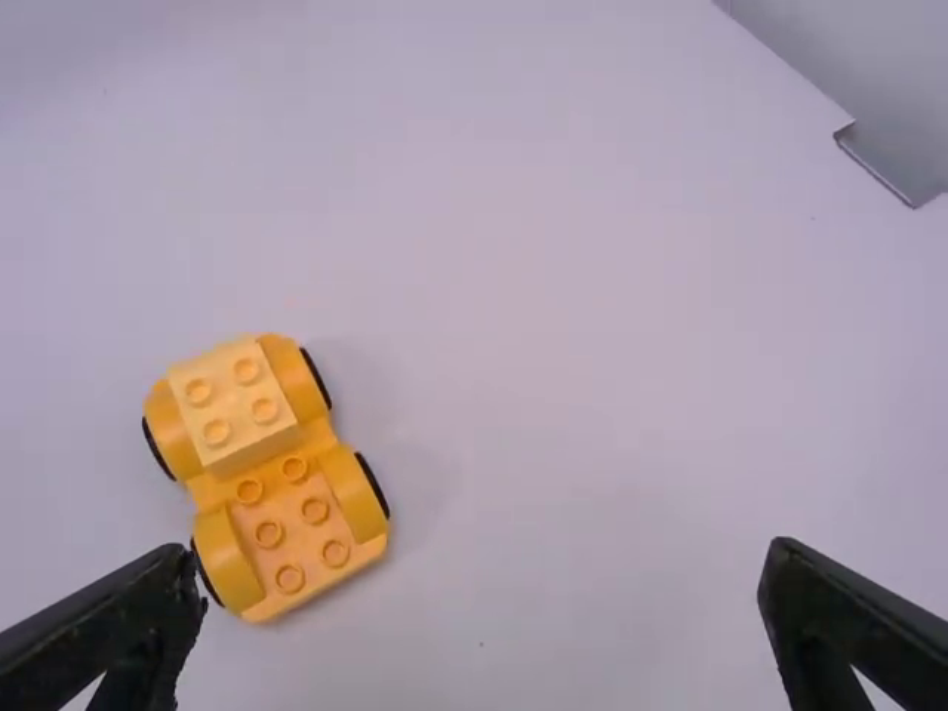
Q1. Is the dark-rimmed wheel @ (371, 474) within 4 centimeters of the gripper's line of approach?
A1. No

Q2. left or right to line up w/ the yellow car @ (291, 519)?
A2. Left

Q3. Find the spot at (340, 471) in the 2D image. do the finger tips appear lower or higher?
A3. Lower

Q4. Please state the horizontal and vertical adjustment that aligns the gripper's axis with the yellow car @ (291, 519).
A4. Left 0.062 meters / down 0.057 meters

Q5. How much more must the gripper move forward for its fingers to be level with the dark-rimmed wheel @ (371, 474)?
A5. 0.091 meters

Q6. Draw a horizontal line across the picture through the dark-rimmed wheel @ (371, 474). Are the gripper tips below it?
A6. Yes

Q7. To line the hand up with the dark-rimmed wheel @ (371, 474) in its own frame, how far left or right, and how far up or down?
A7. Left 0.037 meters / down 0.048 meters

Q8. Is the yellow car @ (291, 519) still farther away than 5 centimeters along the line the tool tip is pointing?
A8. Yes

